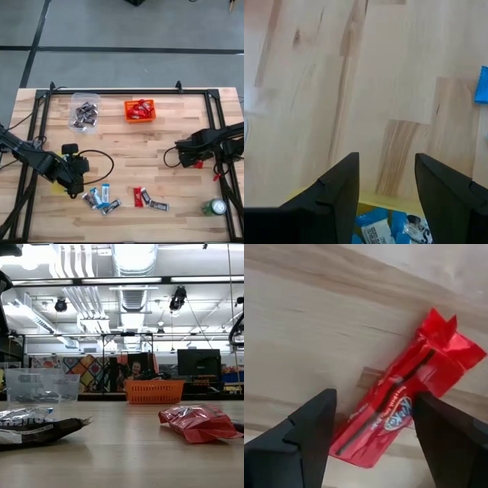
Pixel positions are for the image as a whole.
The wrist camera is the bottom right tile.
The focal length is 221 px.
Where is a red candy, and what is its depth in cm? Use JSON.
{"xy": [409, 396], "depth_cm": 10.2}
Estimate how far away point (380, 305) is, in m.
0.090
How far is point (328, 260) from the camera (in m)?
0.080
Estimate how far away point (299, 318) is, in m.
0.088
